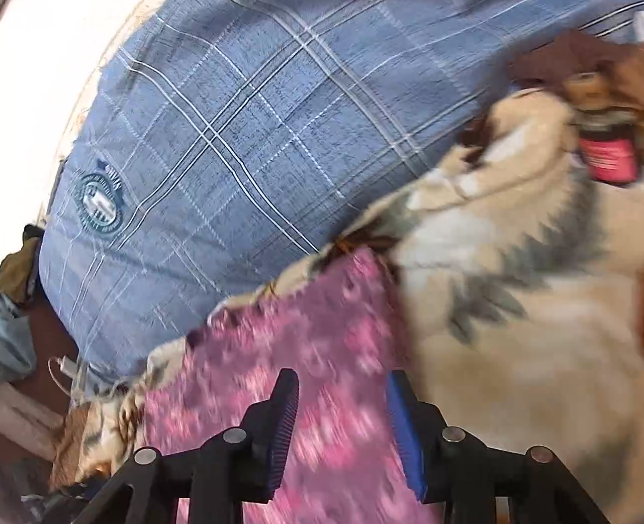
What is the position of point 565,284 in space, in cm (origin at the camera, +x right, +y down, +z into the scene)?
(14.0, 0.9, 13.5)

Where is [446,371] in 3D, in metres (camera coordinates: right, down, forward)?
(0.077, 0.067, 0.169)

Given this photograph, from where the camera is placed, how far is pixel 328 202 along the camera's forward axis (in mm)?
310

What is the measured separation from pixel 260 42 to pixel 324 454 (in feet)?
1.212

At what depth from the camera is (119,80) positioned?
294 millimetres

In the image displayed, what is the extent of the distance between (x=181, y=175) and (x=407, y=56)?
0.950ft

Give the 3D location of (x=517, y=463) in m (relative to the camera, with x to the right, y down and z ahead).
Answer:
(0.053, 0.052, 0.056)

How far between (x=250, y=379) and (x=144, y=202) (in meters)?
0.291

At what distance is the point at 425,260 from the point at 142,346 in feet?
1.765

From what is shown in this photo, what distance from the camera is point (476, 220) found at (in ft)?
0.719

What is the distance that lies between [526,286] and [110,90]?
0.521 metres

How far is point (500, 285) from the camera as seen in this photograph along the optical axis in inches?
6.76

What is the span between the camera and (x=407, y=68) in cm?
22.9

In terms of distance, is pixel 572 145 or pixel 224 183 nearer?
pixel 572 145

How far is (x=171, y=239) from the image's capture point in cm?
38.9

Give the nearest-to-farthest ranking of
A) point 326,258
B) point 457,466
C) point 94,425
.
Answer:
point 457,466 → point 326,258 → point 94,425

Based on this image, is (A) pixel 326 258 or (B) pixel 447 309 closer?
(B) pixel 447 309

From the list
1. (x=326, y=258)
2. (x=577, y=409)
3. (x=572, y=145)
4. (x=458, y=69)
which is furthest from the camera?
(x=326, y=258)

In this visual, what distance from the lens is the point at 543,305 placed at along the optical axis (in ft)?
0.471

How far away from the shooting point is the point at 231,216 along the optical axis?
0.352m

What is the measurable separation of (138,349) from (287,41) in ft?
1.905

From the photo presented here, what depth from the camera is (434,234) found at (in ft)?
0.811

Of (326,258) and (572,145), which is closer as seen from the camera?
(572,145)
